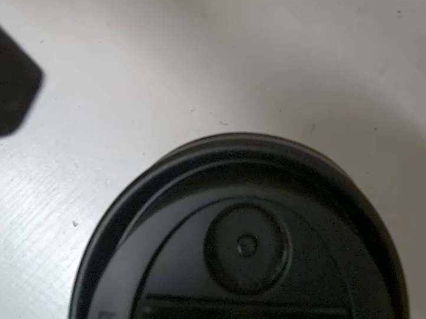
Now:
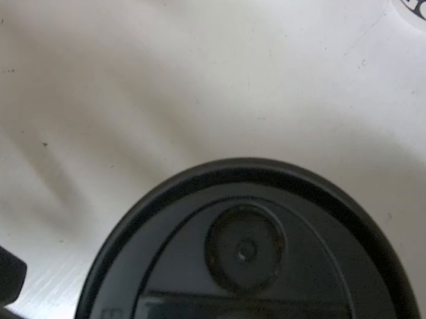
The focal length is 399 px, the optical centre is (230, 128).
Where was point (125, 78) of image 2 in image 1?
out of view
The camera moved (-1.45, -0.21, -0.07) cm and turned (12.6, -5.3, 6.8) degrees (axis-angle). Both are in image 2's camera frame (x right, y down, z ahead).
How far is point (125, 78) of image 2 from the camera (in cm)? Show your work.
Match in image 1: out of view, so can't triangulate
Estimated depth ≈ 23.9 cm
